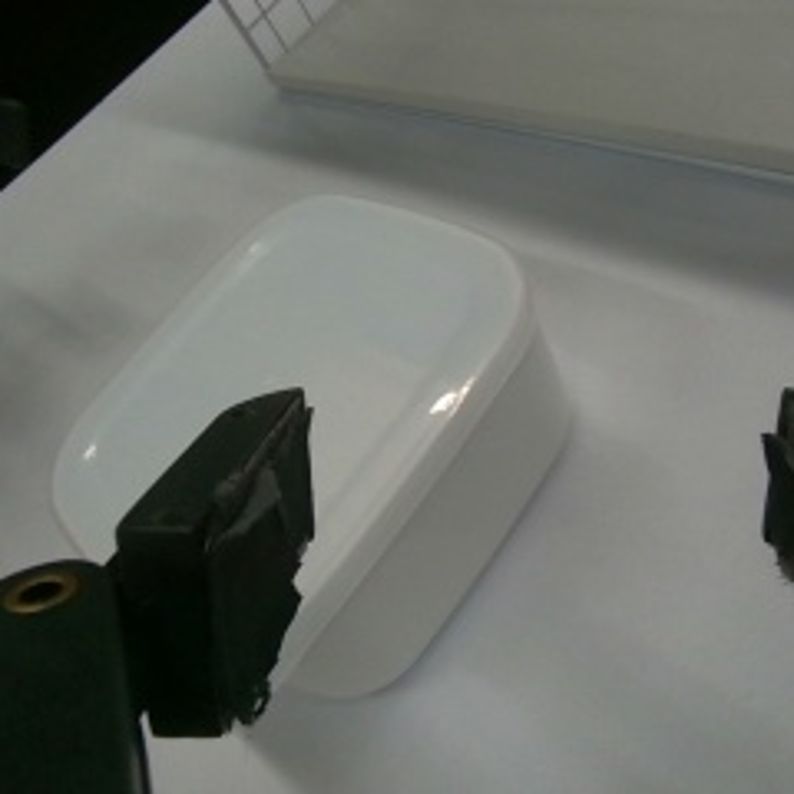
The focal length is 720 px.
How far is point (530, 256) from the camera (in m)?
0.271
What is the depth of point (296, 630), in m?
0.150
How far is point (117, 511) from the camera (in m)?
0.184
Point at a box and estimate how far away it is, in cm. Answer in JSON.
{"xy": [325, 362], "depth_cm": 18.5}
